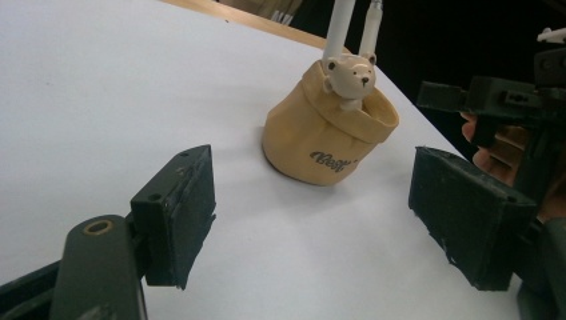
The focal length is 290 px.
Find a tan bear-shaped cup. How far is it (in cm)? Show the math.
Pixel: (335, 118)
Endpoints: (280, 170), (374, 76)
Size in the image = sqrt((374 - 280)^2 + (170 - 76)^2) = 133 px
Physical size: about 9.3 cm
Distance from the camera = focal length * physical size / size in the image = 290 * 9.3 / 133 = 20.3 cm
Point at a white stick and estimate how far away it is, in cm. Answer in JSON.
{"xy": [342, 23], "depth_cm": 19.7}
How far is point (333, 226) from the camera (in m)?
0.218
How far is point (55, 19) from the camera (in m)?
0.207
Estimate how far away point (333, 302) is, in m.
0.172
